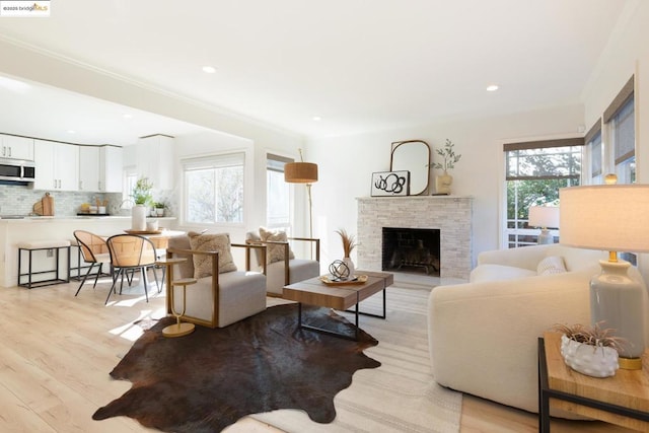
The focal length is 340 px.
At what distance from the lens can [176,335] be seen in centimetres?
304

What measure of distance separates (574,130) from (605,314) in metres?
4.08

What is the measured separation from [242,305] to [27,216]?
6214 mm

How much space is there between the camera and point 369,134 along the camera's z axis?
6.15 metres

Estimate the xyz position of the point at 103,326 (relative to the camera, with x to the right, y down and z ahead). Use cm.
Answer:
(-215, 107, 329)

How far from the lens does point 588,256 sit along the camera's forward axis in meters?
2.35

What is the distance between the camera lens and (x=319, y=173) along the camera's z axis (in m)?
6.64

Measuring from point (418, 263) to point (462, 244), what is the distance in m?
0.90

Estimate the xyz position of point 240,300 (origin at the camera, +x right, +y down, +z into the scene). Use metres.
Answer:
(-0.85, 0.86, 3.44)

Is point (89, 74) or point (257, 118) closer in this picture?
point (89, 74)

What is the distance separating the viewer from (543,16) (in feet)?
8.41

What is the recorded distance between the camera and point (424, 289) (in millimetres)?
4895

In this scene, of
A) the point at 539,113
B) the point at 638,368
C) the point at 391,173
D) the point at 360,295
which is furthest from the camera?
the point at 391,173

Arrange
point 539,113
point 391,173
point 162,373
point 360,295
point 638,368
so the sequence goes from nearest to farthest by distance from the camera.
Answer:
1. point 638,368
2. point 162,373
3. point 360,295
4. point 539,113
5. point 391,173

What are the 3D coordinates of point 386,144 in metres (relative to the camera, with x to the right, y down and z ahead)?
(1.10, -1.27, 5.96)

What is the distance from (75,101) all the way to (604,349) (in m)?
5.85

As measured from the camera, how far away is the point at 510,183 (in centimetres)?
505

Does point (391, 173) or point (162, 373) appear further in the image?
point (391, 173)

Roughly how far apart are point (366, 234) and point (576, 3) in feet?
13.4

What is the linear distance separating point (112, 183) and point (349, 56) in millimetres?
6445

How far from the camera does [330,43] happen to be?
9.68ft

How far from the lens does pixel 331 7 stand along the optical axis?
96.2 inches

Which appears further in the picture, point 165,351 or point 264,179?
point 264,179
